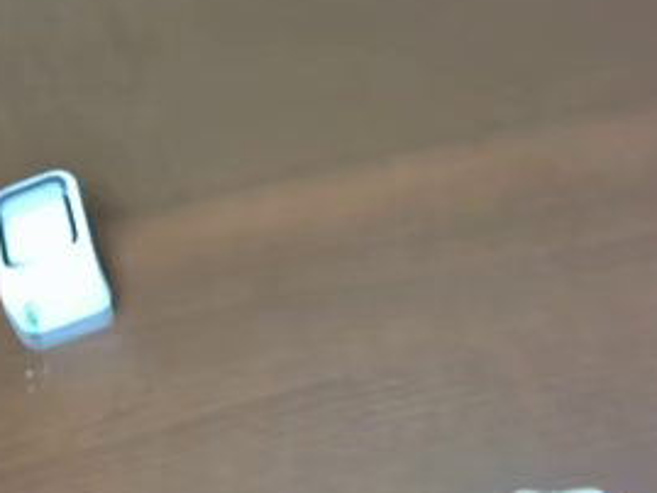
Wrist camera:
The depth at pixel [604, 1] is 679 millimetres.
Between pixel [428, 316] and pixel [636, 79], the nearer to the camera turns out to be pixel [428, 316].
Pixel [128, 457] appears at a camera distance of 568 millimetres.
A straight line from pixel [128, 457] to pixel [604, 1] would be 514 millimetres long.
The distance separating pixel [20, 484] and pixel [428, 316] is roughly 333 millimetres.
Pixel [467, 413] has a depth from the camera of 548 millimetres.
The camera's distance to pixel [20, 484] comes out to 564 millimetres.
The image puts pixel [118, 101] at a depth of 703 millimetres.
